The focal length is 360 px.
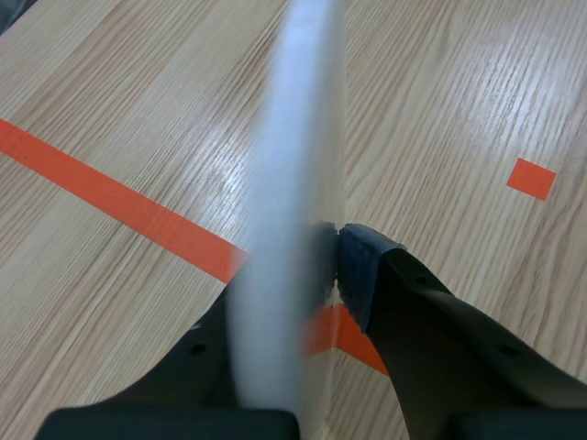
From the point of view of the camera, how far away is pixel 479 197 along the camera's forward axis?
0.188m

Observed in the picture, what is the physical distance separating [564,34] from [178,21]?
10.03 inches

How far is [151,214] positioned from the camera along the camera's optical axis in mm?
212

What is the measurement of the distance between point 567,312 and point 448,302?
0.109m

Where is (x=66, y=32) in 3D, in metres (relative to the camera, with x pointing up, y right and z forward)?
(0.151, -0.178, 0.276)

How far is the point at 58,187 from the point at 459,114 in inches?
9.85

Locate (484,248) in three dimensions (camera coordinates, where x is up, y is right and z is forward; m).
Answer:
(-0.011, 0.094, 0.178)

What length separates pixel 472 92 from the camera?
209mm

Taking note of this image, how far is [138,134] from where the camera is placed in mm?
233

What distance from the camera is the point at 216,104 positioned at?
232 mm

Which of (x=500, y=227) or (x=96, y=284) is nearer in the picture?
(x=500, y=227)

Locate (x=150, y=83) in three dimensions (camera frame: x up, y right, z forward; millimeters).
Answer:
(99, -101, 246)

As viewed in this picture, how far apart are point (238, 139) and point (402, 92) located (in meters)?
0.103

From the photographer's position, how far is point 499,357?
0.253ft

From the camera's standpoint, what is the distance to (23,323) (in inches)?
7.86

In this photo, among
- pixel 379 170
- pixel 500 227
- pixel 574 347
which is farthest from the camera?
pixel 379 170

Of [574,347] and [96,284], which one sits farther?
[96,284]

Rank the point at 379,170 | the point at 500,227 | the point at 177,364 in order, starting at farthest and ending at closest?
the point at 379,170
the point at 500,227
the point at 177,364

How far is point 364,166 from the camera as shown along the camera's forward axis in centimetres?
20.3

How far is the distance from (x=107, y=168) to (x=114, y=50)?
0.099 meters

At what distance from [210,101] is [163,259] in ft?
0.352

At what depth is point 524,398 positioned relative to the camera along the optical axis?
67mm

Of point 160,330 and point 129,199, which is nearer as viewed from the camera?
point 160,330
